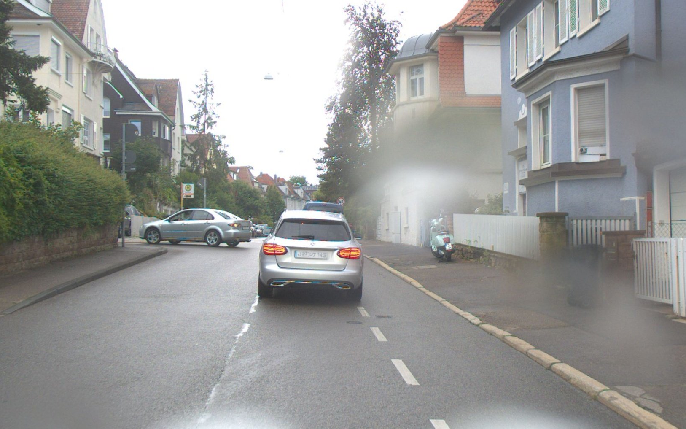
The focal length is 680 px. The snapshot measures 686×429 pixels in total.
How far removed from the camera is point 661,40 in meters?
13.7

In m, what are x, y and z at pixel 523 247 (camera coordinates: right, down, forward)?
(4.12, 0.72, 15.47)

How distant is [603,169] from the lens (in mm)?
14523

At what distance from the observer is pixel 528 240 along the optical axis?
49.6 ft

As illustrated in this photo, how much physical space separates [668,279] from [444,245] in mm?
10347

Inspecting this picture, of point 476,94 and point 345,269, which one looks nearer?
point 345,269

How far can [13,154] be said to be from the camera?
42.0 feet

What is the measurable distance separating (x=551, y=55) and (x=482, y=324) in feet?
36.8

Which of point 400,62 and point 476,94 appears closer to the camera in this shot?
point 476,94

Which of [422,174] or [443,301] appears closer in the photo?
[443,301]

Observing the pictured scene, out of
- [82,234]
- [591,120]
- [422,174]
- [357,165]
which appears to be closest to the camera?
[591,120]

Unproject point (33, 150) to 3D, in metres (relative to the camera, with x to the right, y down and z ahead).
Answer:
(-6.01, -1.19, 13.39)

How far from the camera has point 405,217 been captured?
101 feet

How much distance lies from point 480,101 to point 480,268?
1327 centimetres

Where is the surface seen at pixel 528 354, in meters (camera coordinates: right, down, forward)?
(2.03, 1.46, 7.43)

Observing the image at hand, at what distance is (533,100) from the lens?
17081mm

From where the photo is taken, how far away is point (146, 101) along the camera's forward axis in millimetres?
66417

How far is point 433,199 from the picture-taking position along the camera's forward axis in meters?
27.2

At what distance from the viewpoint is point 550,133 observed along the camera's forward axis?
54.6 feet

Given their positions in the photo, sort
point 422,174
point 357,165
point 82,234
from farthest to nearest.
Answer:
point 357,165, point 422,174, point 82,234

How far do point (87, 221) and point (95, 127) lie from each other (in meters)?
29.8

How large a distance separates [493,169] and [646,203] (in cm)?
1515

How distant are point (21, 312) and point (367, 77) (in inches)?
1304
